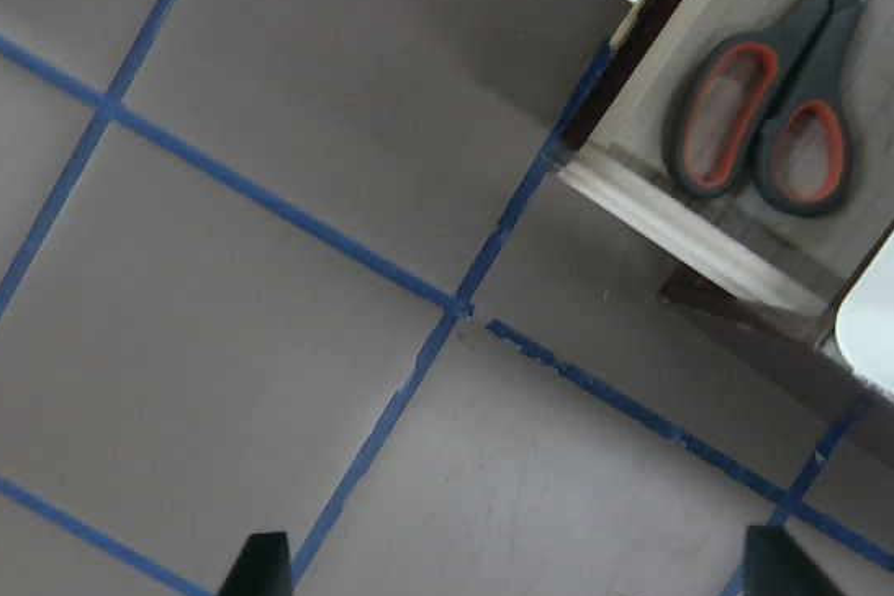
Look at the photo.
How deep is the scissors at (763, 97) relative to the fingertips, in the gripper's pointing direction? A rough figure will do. 20 cm.
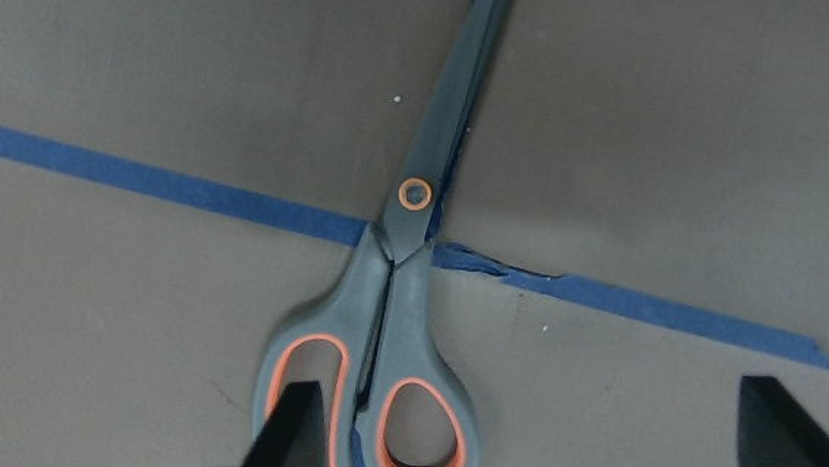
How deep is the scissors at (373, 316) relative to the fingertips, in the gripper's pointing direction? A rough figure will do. 7 cm.
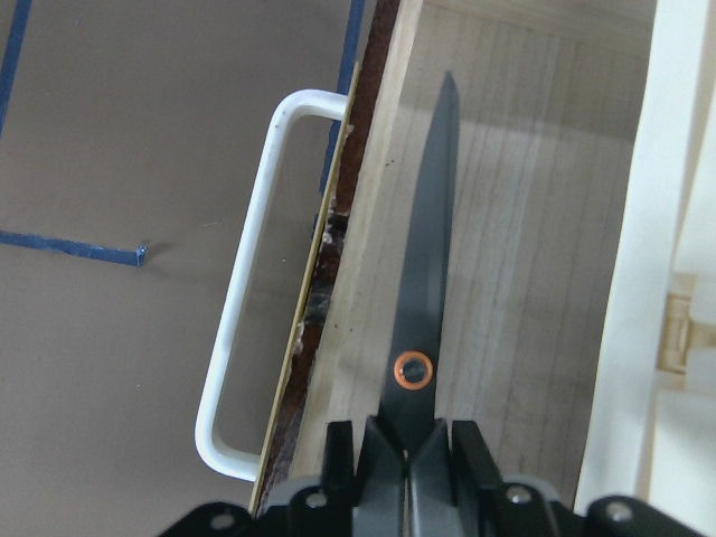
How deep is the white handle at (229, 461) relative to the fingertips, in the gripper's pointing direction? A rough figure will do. 5 cm.
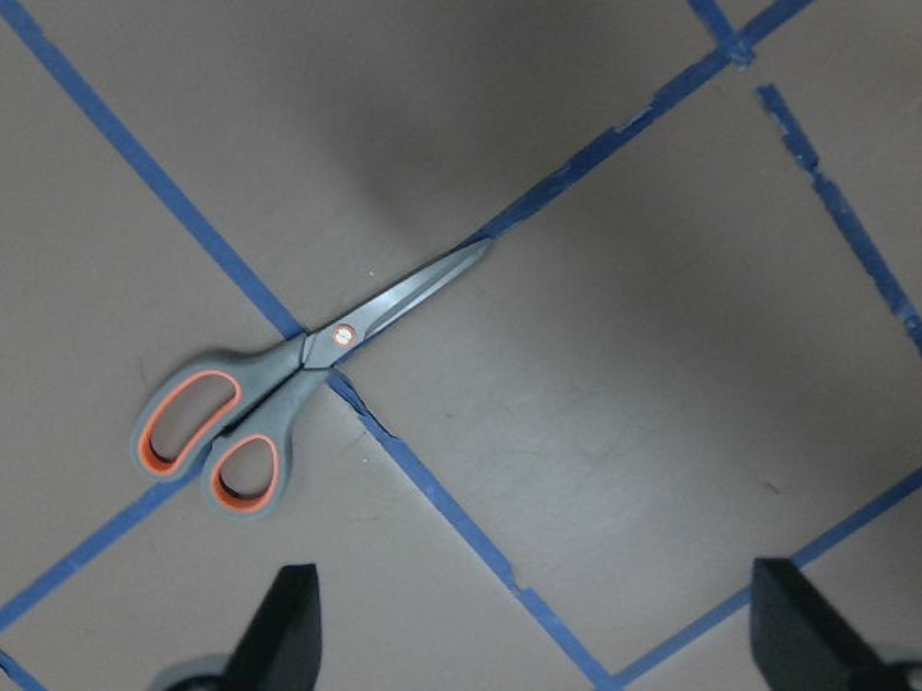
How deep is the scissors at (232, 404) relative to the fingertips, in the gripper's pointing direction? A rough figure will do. 18 cm.
